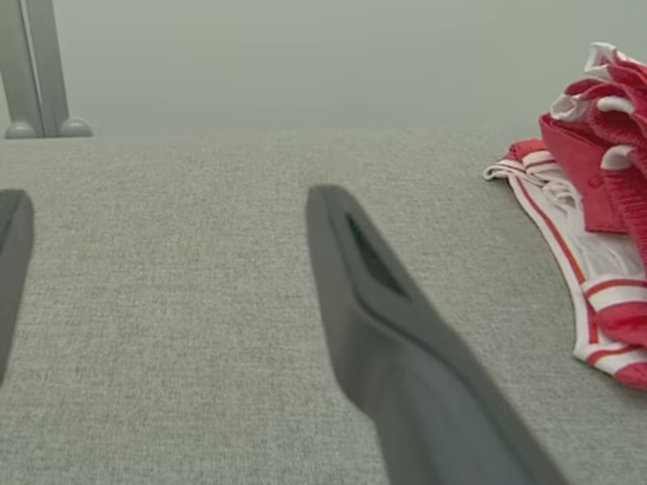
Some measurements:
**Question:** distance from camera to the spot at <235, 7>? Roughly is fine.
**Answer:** Approximately 723 mm.

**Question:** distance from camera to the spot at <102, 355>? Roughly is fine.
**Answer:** Approximately 278 mm.

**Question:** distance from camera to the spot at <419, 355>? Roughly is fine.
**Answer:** Approximately 85 mm.

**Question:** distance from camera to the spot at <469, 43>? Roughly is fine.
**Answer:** Approximately 789 mm.

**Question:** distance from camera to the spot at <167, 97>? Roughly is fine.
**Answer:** Approximately 771 mm.

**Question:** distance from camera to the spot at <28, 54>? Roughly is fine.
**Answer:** Approximately 719 mm.

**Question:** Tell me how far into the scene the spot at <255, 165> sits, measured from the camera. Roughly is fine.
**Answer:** Approximately 433 mm.

